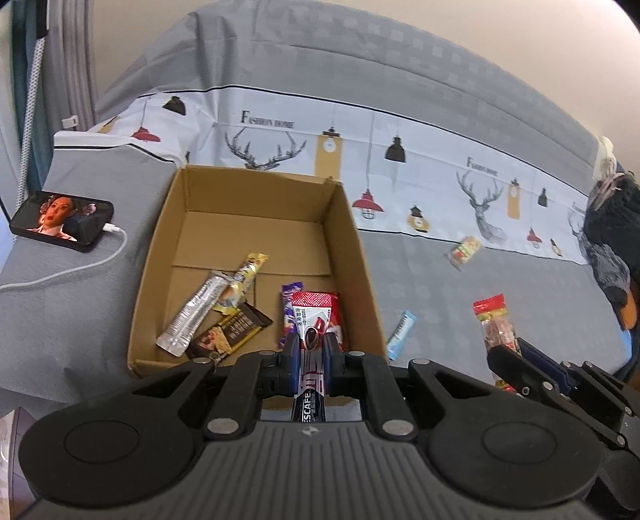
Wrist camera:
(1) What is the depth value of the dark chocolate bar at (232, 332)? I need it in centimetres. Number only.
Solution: 38.0
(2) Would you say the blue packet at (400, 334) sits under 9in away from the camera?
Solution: no
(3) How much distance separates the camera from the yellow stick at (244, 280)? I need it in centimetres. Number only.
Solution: 43.4
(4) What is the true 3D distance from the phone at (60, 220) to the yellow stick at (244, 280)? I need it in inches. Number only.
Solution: 11.1
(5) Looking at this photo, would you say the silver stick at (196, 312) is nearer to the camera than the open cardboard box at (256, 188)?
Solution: yes
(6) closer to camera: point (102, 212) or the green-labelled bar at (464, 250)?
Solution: point (102, 212)
